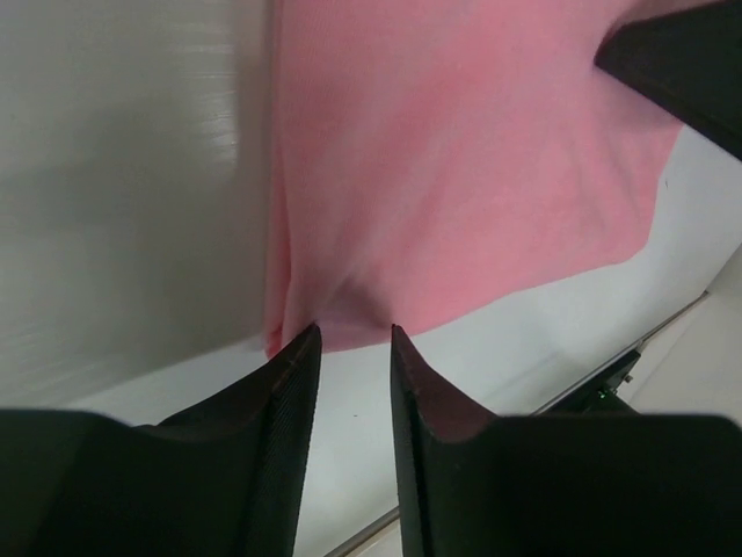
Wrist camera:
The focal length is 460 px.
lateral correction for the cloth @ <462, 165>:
Right
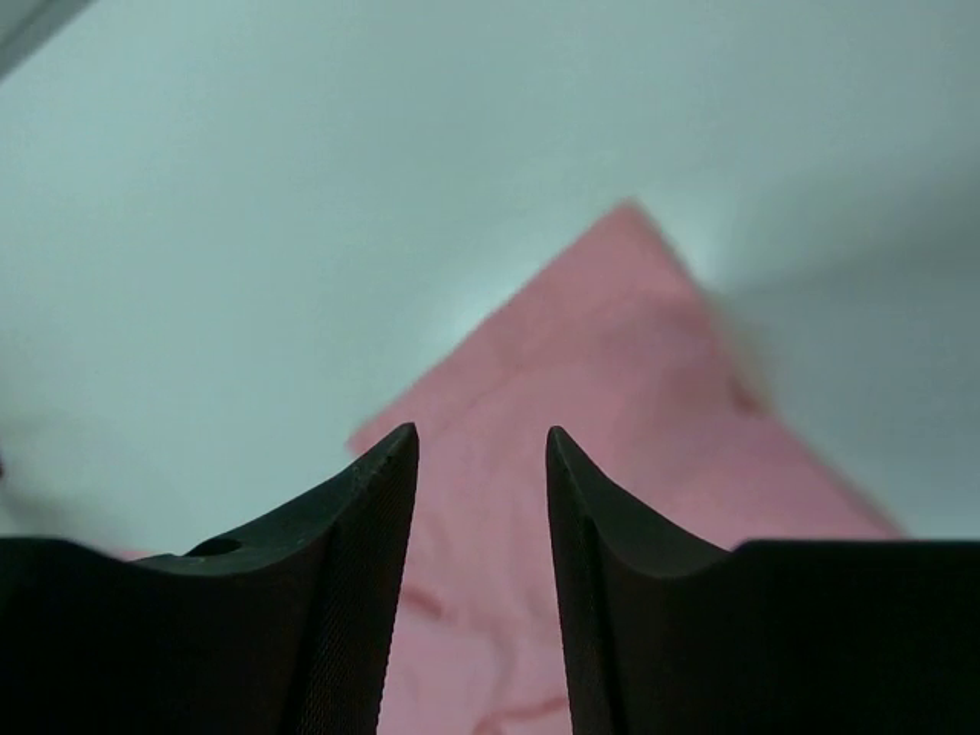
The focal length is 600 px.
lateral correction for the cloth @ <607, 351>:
Right
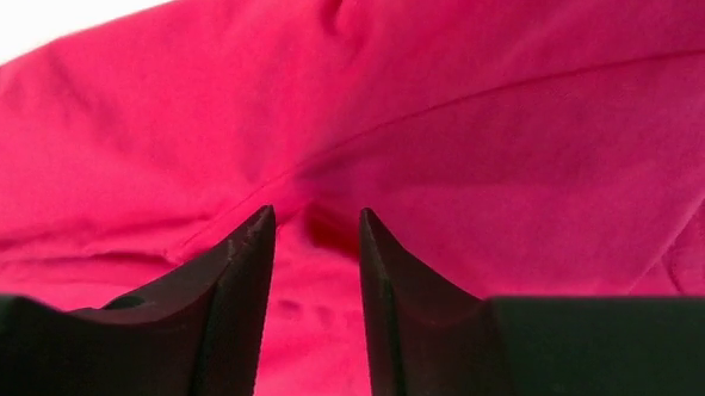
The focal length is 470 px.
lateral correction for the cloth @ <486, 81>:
Right
